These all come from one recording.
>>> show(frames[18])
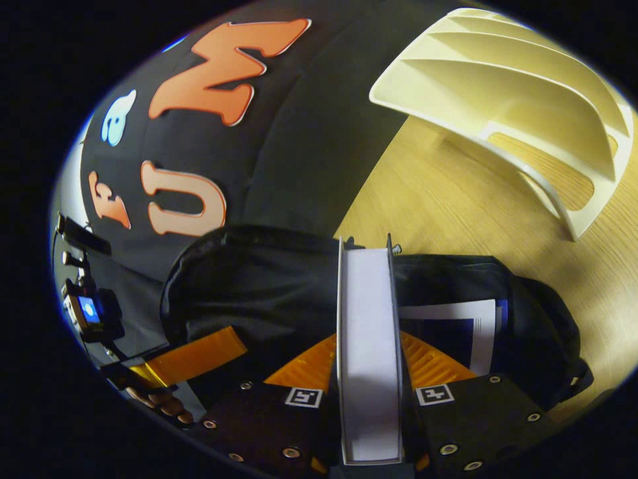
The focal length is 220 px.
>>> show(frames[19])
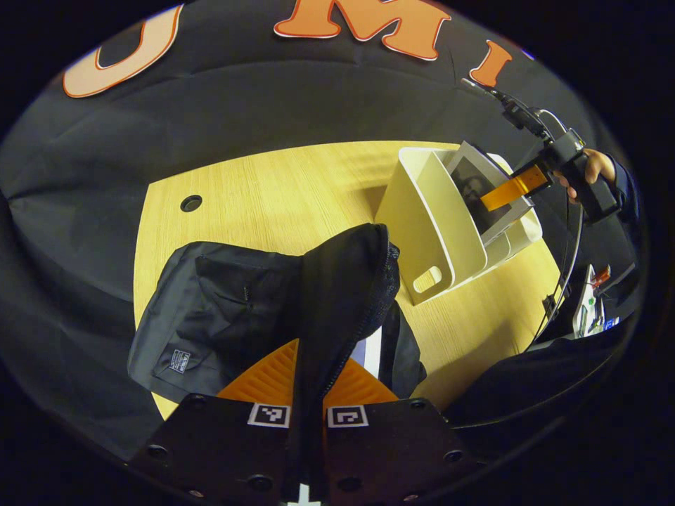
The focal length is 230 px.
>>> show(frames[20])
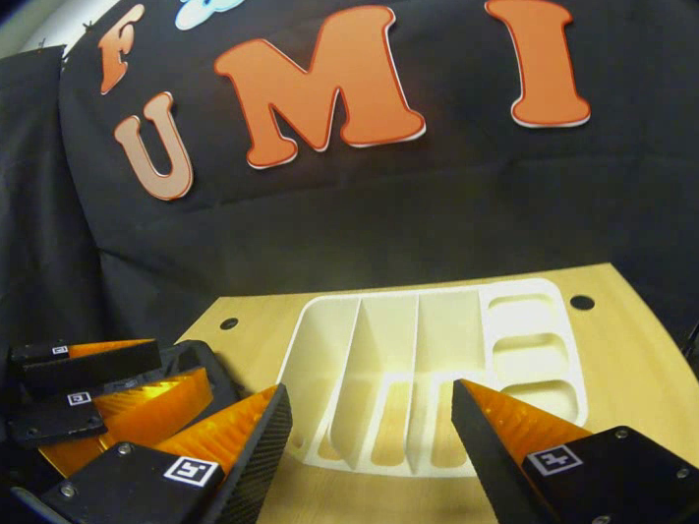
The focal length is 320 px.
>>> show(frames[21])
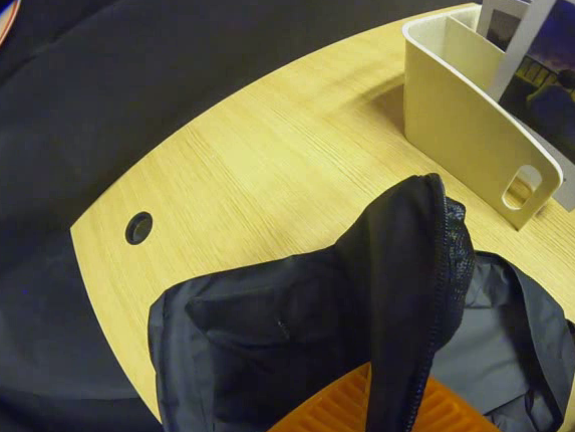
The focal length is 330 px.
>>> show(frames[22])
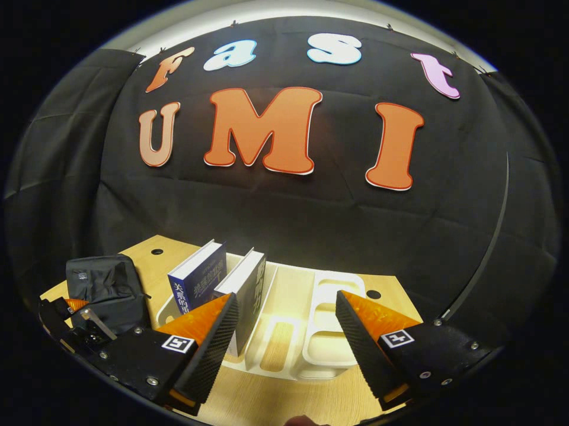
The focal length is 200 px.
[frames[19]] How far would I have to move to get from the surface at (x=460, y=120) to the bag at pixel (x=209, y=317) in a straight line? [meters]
It comes to 0.927 metres.
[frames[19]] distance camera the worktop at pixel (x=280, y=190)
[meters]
Close to 0.477 metres.
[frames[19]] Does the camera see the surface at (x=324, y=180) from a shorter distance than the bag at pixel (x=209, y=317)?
no
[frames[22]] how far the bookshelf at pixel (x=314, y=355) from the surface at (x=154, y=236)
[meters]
Straight line: 0.942 metres.
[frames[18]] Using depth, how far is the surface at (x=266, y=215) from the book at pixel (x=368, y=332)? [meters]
About 0.601 metres, straight-line.
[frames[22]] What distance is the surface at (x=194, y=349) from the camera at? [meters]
0.062 metres, roughly.
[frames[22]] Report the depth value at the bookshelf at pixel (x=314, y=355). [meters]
The bookshelf at pixel (x=314, y=355) sits about 0.185 metres away.
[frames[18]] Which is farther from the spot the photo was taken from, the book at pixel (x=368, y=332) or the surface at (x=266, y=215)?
The surface at (x=266, y=215) is deeper.
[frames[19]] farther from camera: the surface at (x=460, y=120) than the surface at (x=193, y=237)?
yes
